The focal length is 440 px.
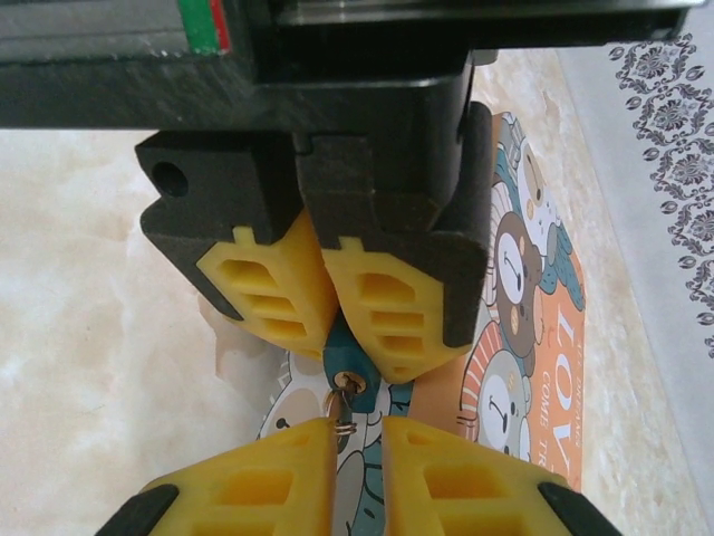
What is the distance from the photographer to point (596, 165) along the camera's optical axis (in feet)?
1.652

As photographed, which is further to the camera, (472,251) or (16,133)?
(16,133)

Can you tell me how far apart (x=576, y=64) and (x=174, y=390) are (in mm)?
555

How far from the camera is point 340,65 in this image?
50 millimetres

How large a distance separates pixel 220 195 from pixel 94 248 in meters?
0.123

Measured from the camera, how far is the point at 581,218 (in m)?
0.419

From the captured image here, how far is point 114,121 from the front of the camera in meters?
0.057

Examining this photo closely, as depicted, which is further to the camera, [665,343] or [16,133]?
[665,343]

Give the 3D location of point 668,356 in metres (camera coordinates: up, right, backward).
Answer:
(-0.091, 0.337, -0.469)

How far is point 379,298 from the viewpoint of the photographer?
0.079 metres

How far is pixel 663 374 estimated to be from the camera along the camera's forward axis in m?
0.473

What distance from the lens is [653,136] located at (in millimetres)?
462

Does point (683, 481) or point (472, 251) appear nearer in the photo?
point (472, 251)

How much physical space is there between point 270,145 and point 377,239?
20 mm

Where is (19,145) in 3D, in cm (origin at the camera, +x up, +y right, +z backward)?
(4.5, -12.1, -15.5)

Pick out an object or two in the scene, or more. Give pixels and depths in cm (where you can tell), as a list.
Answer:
- small gold ring [340, 424]
- padlock [344, 363]: 10.1 cm

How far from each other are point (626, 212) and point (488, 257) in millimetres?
514

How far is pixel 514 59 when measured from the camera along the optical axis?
1.367 ft
